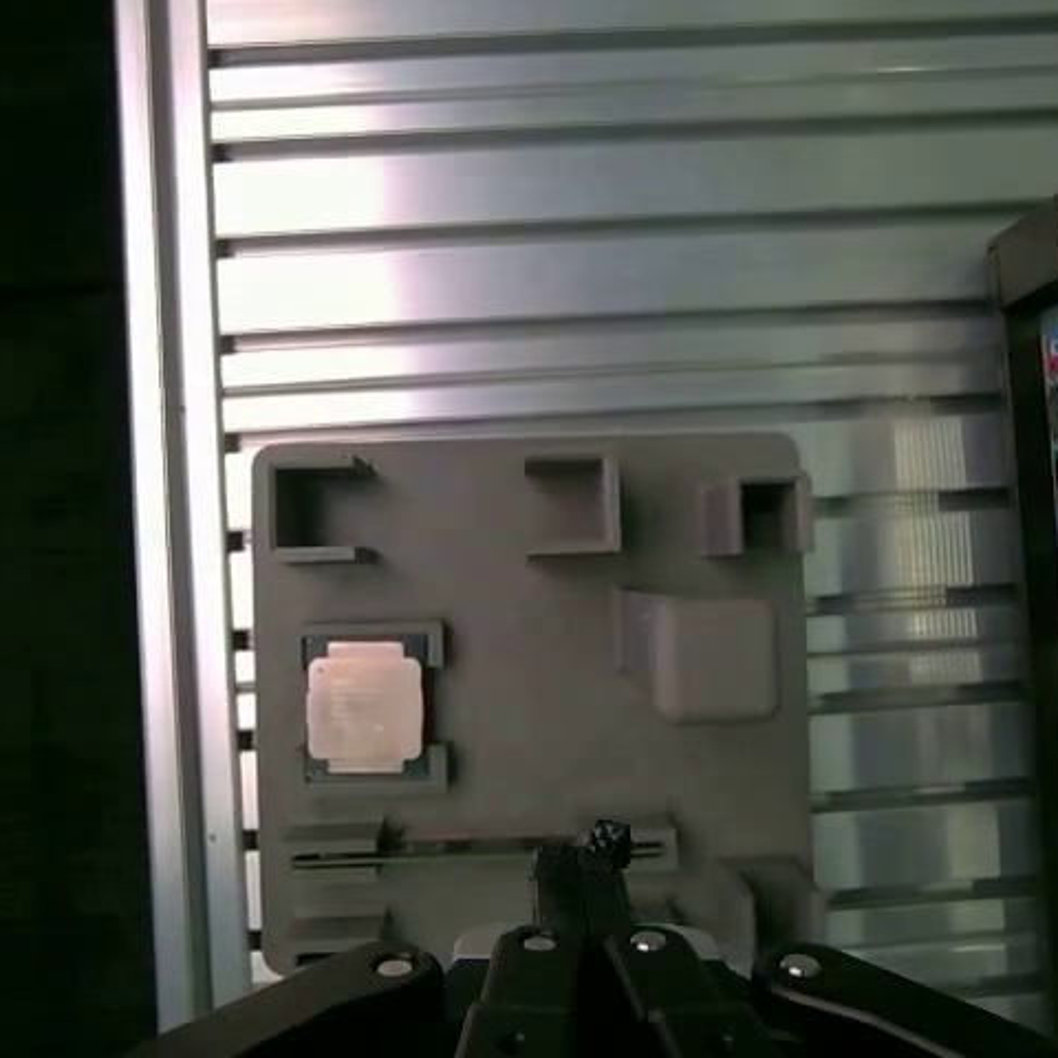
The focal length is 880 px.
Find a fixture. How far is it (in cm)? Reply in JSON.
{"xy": [525, 596], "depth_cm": 34.6}
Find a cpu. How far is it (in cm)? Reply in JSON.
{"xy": [364, 710], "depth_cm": 32.9}
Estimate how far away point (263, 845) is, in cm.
34.3
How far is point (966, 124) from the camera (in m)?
0.361
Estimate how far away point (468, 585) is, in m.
0.346
